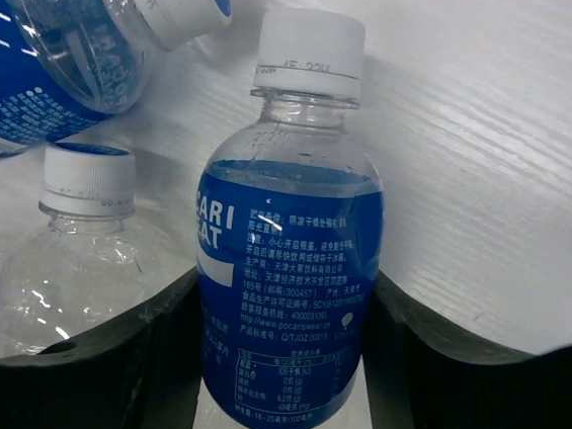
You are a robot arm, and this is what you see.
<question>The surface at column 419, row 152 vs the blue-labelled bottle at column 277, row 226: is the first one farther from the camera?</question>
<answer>yep</answer>
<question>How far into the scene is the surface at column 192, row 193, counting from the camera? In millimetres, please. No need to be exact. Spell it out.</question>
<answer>one hundred seventy-five millimetres</answer>
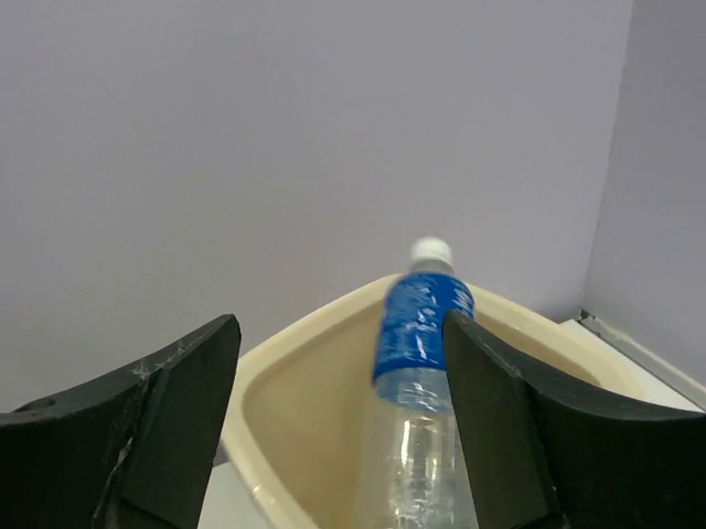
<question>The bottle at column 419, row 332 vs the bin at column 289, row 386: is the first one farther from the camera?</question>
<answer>nope</answer>
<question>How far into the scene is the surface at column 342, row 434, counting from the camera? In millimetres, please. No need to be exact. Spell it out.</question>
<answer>three hundred sixty-five millimetres</answer>
